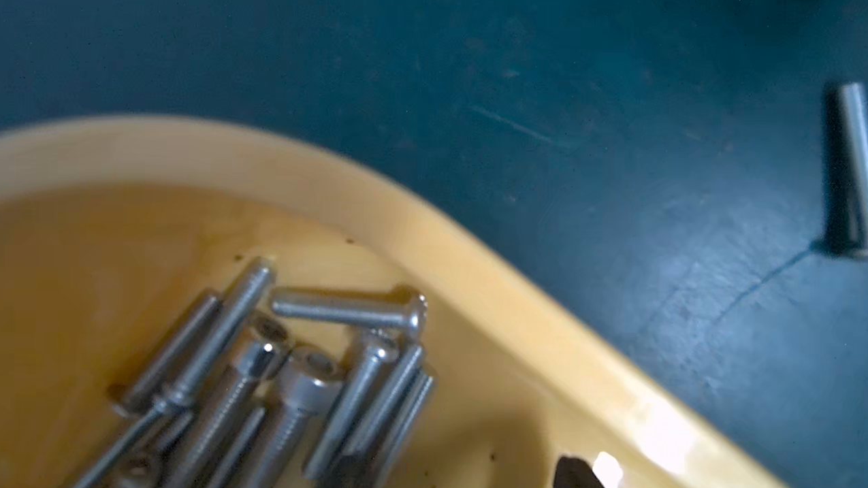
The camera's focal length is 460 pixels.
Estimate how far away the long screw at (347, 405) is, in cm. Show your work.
Real size ~ 3.3 cm
Endpoints: (310, 479), (383, 335)
Size in pixels = sqrt((383 - 310)**2 + (479 - 335)**2) = 161 px
Depth = focal length * real size / size in pixels = 460 * 3.3 / 161 = 9.4 cm
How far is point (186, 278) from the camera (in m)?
0.097
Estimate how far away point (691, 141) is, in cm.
10.1
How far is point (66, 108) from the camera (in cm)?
9.8
